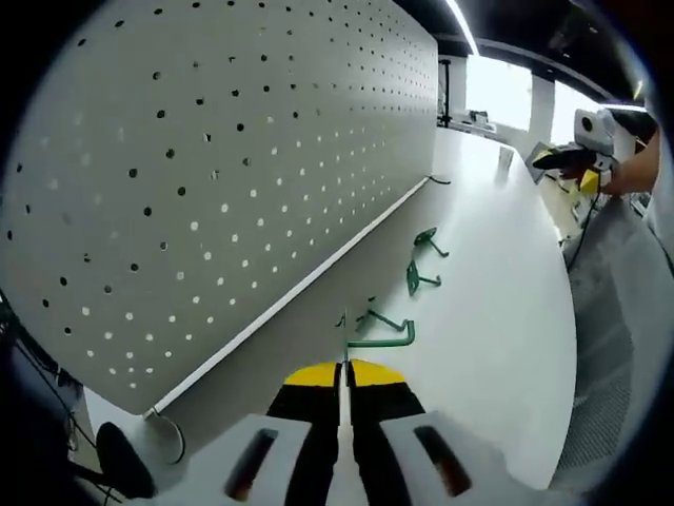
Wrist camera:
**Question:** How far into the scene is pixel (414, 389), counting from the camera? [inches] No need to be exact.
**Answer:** Approx. 6 in.

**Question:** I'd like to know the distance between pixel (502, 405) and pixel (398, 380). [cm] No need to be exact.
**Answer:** Approx. 15 cm.

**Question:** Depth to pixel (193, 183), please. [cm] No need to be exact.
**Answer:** Approx. 11 cm.

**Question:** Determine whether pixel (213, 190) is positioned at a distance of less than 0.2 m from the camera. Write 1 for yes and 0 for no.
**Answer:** 1

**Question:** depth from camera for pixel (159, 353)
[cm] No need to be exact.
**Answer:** Approx. 12 cm.

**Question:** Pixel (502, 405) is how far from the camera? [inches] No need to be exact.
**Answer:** Approx. 5 in.

